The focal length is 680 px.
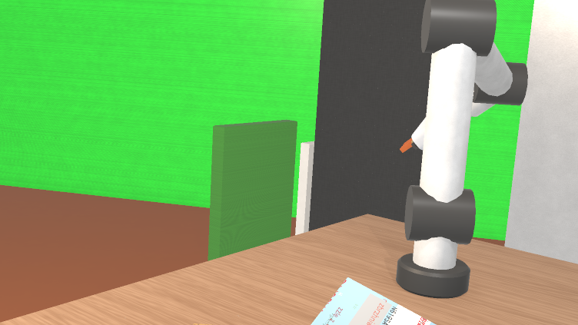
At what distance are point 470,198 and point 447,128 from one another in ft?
0.334

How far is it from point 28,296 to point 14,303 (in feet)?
0.252

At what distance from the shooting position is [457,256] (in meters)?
1.107

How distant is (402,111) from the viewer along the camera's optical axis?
9.652 feet

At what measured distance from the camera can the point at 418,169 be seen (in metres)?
2.921

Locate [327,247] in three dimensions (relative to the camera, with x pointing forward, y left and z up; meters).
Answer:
(1.116, -0.063, -0.140)

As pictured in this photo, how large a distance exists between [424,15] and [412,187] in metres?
0.235

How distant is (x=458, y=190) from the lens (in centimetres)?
91.2

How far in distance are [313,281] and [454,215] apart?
215 millimetres

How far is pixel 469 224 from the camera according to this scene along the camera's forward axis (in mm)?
902

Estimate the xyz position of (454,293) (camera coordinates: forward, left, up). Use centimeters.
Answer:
(91.3, -22.5, -17.7)

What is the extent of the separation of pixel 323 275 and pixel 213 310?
208mm

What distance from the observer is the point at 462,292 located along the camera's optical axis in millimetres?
921

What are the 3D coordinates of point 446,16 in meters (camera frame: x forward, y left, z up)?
(0.864, -0.202, 0.187)

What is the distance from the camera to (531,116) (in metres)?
2.123

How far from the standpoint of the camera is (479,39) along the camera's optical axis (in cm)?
86.9

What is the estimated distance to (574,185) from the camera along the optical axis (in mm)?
2062
